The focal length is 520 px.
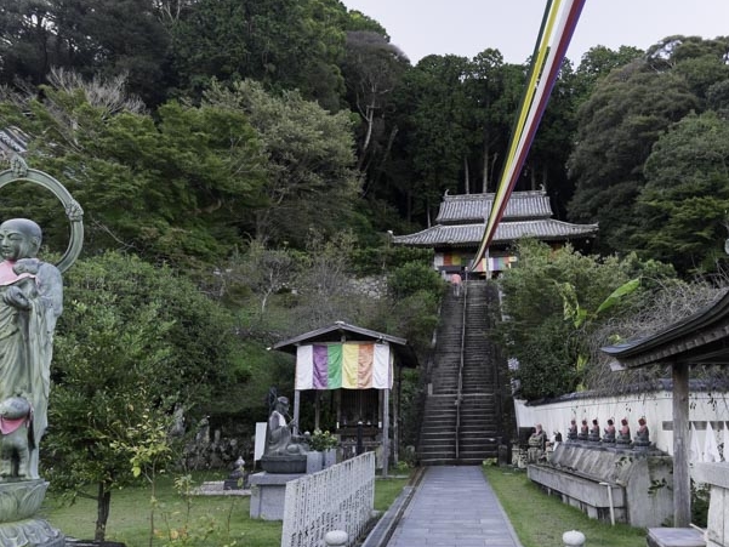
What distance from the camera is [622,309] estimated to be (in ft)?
50.2

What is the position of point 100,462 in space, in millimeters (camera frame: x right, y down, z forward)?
(-2968, 2199, 6336)

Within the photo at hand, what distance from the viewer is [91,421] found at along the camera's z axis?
6.46m

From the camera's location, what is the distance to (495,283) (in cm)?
2678

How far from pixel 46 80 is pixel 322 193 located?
15.2 meters

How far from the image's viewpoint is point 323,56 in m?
33.5

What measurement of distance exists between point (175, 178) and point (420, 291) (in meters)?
10.7

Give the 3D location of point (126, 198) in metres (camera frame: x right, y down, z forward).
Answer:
(-7.85, -2.45, 19.34)

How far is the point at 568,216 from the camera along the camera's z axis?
109 feet

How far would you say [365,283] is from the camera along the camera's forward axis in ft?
83.3

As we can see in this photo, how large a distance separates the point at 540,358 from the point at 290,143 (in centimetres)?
1653

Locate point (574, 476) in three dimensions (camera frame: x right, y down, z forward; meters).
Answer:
(3.89, 3.75, 8.85)

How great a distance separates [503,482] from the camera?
1222 centimetres

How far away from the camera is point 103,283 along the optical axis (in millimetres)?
14211

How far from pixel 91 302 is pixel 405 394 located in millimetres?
9513

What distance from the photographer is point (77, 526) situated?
8.87m

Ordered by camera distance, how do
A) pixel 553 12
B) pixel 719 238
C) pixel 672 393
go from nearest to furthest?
pixel 553 12, pixel 672 393, pixel 719 238

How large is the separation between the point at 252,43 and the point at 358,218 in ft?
36.2

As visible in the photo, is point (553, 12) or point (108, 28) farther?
point (108, 28)

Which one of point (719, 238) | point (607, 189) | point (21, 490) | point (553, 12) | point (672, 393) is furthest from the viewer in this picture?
point (607, 189)

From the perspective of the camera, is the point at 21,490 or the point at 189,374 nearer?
the point at 21,490

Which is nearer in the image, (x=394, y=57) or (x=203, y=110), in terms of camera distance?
(x=203, y=110)

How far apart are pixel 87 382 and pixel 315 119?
22.0m
